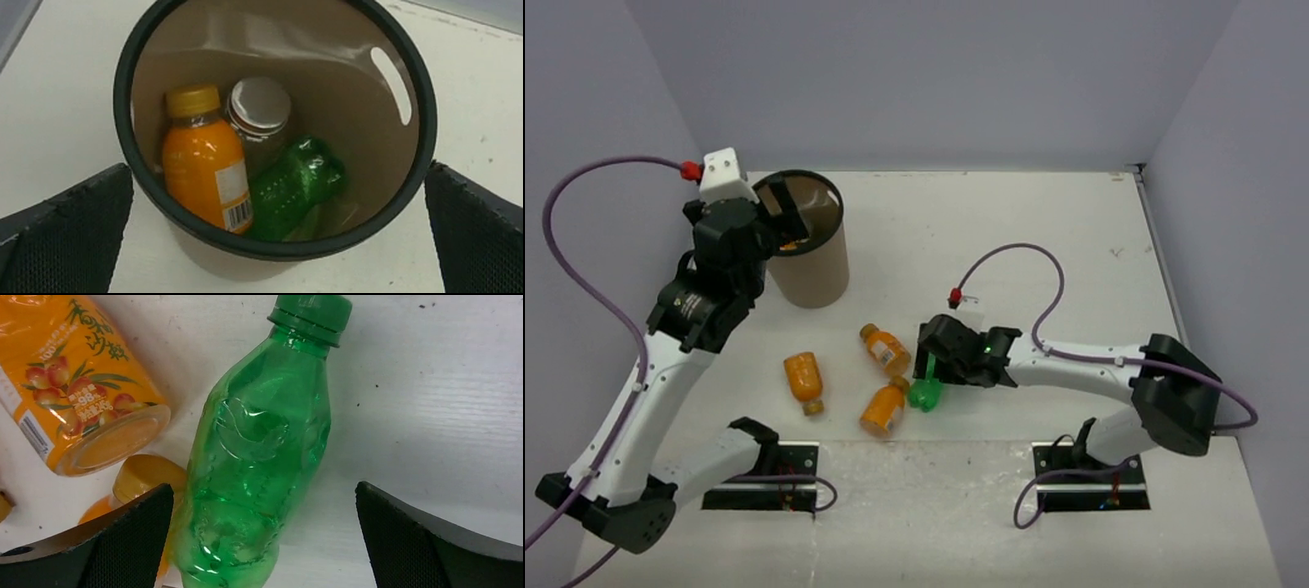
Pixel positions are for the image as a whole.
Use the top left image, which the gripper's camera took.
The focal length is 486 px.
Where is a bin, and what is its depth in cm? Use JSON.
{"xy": [421, 84], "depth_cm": 31.0}
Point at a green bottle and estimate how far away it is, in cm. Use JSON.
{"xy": [298, 185], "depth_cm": 41.5}
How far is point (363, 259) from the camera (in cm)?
50.1
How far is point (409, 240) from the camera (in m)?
0.519
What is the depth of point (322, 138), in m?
0.427
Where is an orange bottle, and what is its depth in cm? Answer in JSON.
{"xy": [205, 174], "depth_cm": 35.2}
